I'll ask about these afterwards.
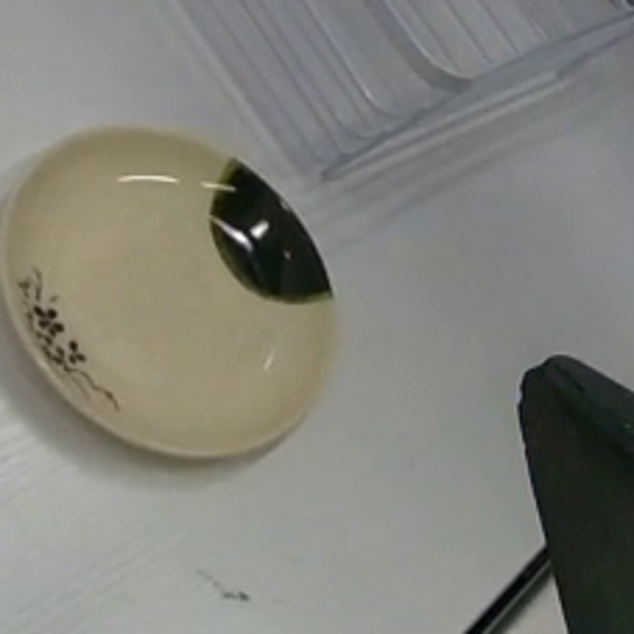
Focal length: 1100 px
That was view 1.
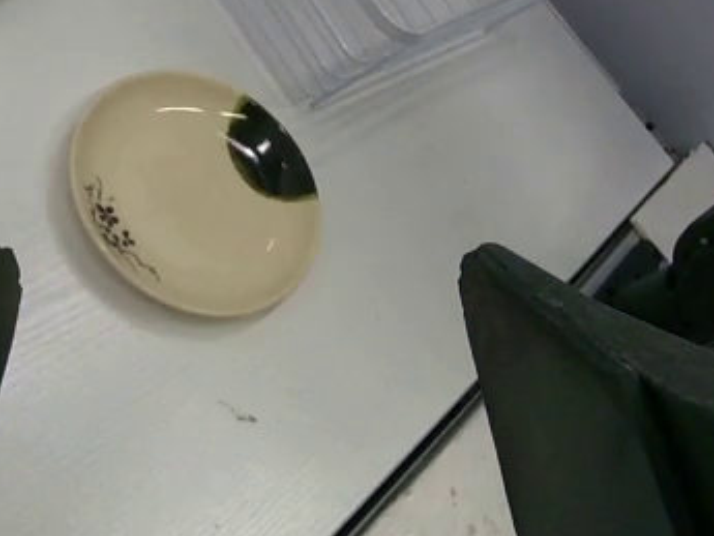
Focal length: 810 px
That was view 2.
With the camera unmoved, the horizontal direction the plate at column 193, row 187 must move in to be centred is right.
